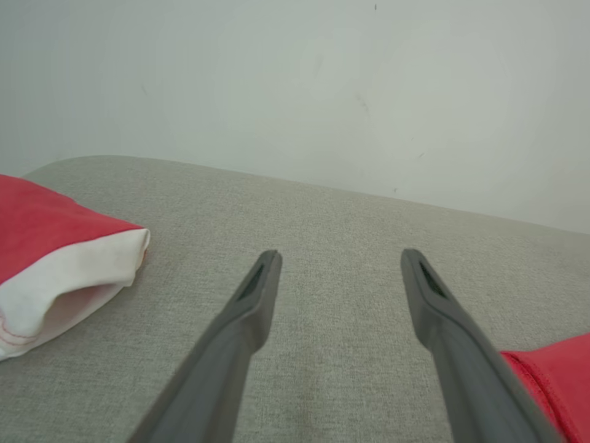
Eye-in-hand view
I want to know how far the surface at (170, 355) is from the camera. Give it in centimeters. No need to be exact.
18 centimeters
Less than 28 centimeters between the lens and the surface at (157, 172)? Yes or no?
no
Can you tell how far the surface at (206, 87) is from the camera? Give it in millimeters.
533 millimeters
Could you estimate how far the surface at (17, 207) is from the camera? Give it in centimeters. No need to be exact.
17 centimeters
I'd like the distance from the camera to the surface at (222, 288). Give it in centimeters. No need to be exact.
22 centimeters
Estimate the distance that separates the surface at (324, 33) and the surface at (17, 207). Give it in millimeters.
473 millimeters
